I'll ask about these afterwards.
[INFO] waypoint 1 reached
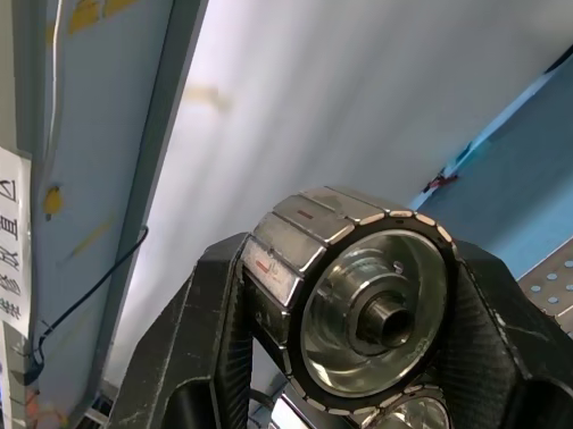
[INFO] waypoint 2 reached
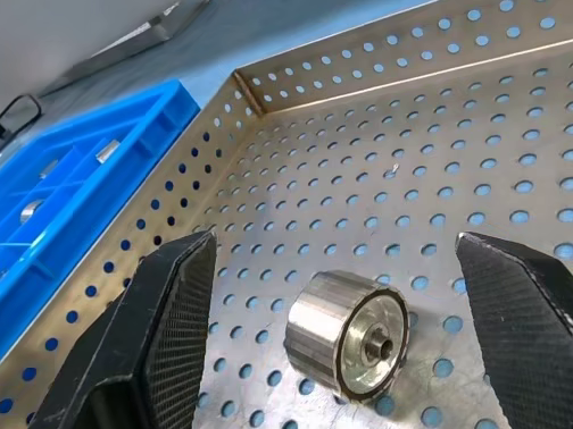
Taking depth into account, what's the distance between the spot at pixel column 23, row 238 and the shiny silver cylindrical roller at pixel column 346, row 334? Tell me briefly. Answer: Straight line: 27.8 centimeters.
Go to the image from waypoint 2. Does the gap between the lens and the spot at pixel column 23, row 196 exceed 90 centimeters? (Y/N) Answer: N
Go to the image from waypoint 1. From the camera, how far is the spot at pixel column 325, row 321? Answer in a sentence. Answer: The camera is 7.4 centimeters from the spot at pixel column 325, row 321.
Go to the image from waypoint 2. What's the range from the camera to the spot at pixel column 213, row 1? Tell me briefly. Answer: 75.5 centimeters from the camera.
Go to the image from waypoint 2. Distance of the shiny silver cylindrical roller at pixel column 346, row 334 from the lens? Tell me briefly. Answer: Roughly 13.2 centimeters from the viewpoint.
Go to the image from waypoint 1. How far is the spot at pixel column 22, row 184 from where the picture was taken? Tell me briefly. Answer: Looks like 36.8 centimeters.
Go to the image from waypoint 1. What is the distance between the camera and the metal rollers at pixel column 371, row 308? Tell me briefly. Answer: Approximately 7.2 centimeters.
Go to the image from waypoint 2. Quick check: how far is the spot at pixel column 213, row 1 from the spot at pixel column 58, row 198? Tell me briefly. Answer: Roughly 54.5 centimeters.
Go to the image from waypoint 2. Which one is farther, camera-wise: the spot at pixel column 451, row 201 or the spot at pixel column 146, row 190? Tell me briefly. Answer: Probably the spot at pixel column 146, row 190.
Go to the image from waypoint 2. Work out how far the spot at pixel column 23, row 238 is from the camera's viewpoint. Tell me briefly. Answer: 32.0 centimeters or so.
